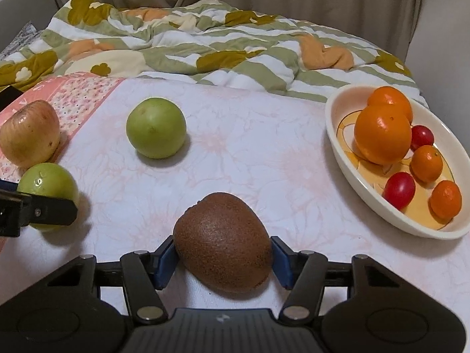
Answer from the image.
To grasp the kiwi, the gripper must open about 1.8 inches.
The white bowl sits 9.4 inches from the camera.
